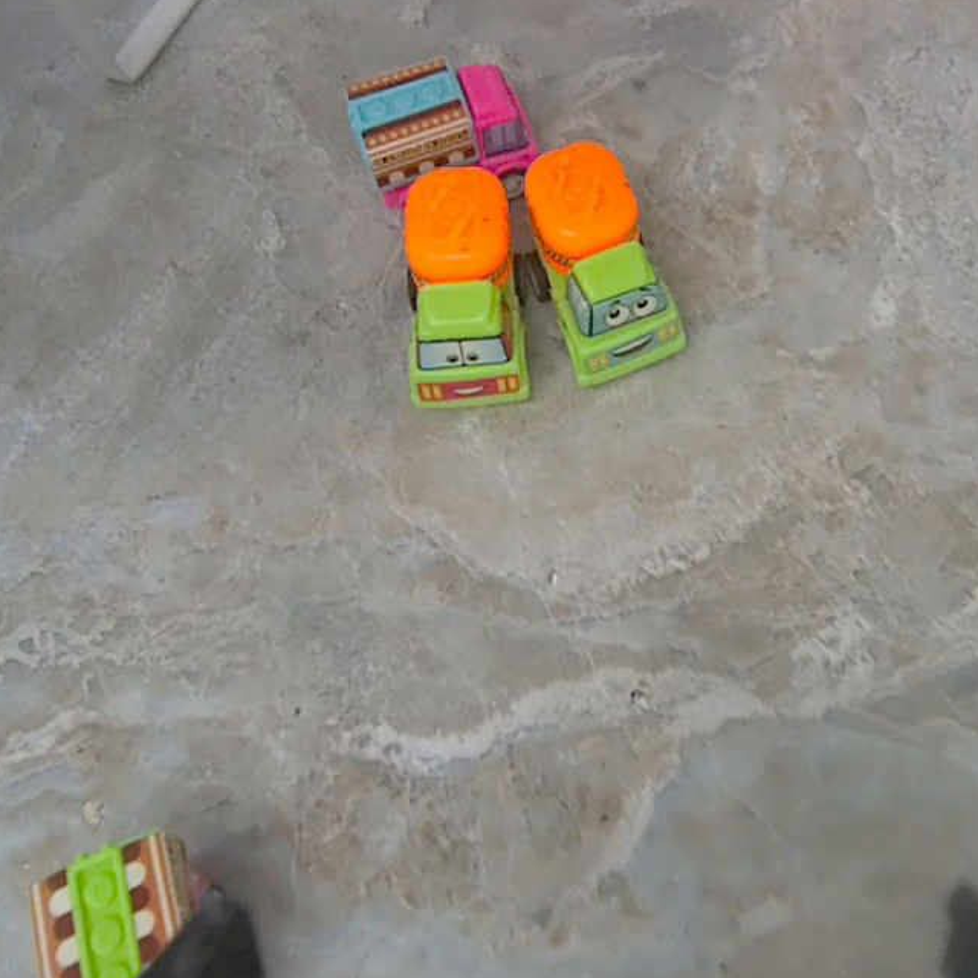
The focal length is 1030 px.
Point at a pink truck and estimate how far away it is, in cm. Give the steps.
Position in the image: (439, 113)
Opposite edges: (358, 141), (528, 121)
Size in pixels = √((528 - 358)² + (141 - 121)²) = 171 px
Physical size ≈ 4.5 cm
Depth = focal length × physical size / size in pixels = 1030 × 4.5 / 171 = 27.1 cm
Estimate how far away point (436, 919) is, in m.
0.214
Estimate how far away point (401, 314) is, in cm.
28.2
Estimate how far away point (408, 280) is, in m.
0.270
